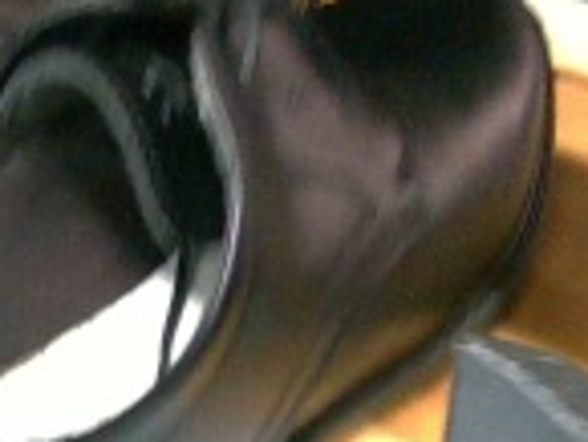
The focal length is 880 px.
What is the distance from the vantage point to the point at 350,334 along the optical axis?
204 millimetres

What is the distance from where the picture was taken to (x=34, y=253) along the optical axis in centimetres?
22.3

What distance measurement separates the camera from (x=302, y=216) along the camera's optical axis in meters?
0.182

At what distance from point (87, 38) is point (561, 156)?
188 mm

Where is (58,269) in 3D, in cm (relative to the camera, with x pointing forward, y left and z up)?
(23.2, 6.3, -1.3)

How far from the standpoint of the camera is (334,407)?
0.693 feet

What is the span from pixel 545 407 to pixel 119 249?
0.584ft

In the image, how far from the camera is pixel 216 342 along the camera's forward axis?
0.511ft

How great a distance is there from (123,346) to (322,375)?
2.99 inches

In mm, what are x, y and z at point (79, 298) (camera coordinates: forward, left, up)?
(242, 60, -21)

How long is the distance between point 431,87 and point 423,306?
5.6cm

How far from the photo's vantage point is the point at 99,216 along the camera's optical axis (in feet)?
0.782

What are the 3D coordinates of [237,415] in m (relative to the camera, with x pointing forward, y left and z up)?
(0.169, 0.011, -0.038)

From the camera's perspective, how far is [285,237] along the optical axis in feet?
0.577

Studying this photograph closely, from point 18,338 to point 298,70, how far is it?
10.2cm

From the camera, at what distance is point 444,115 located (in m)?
0.235

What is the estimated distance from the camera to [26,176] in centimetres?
21.5
